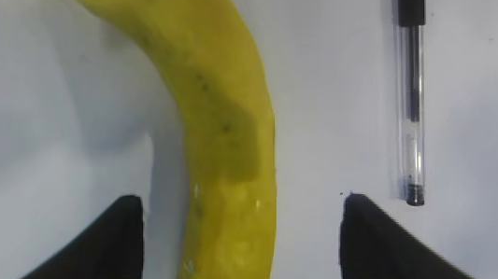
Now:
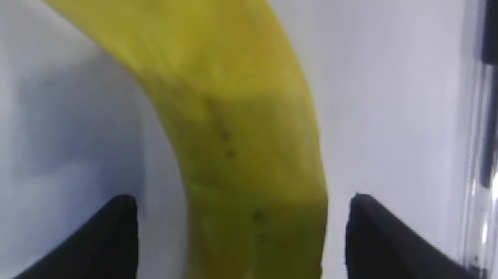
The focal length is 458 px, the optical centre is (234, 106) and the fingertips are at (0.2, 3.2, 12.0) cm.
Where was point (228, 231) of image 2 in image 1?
[206, 141]
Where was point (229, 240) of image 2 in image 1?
[207, 147]
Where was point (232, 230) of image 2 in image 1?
[209, 140]
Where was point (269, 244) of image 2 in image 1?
[234, 148]
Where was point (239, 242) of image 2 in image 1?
[214, 147]
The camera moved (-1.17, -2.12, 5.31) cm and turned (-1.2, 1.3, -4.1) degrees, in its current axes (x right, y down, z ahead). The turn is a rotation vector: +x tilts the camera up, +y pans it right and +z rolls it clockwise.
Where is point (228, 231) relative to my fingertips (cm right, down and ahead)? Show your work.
Match in image 1: (206, 141)
Lens distortion: small
With the camera's turn undone = (206, 141) rotated by (1.2, -1.3, 4.1) degrees = (194, 129)
Shift in y = 129 − 231 = -102 px
Pixels from centre = 129 − 106 = 23 px
Depth = (focal length × move down − pixels from centre × move ahead) ÷ shift = (458 × (-2.12) − 23 × 5.31) ÷ (-102) = (-970.96 − 122.13) ÷ (-102) = -1093.09 ÷ (-102) = 10.7 cm
Right of the camera = (x − centre x) × depth ÷ focal length = (228 − 234) × 10.7 ÷ 458 = -0.1 cm
Down from the camera = (y − centre y) × depth ÷ focal length = (231 − 106) × 10.7 ÷ 458 = 2.9 cm
Offset = (right, down, depth) − fingertips = (-0.1, 2.9, 10.7) − (0.2, 3.2, 12.0) = (-0.3, -0.3, -1.3) cm
Between the fingers? yes
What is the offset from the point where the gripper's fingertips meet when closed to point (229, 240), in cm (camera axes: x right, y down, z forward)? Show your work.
Match in image 1: (207, 147)
Lens distortion: small
With the camera's turn undone = (207, 147) rotated by (1.2, -1.3, 4.1) degrees = (194, 135)
Shift in y = 135 − 240 = -105 px
Pixels from centre = 135 − 106 = 29 px
Depth = (focal length × move down − pixels from centre × move ahead) ÷ shift = (458 × (-2.12) − 29 × 5.31) ÷ (-105) = (-970.96 − 153.99) ÷ (-105) = -1124.95 ÷ (-105) = 10.7 cm
Right of the camera = (x − centre x) × depth ÷ focal length = (229 − 234) × 10.7 ÷ 458 = -0.1 cm
Down from the camera = (y − centre y) × depth ÷ focal length = (240 − 106) × 10.7 ÷ 458 = 3.1 cm
Offset = (right, down, depth) − fingertips = (-0.1, 3.1, 10.7) − (0.2, 3.2, 12.0) = (-0.3, -0.1, -1.3) cm
Between the fingers? yes
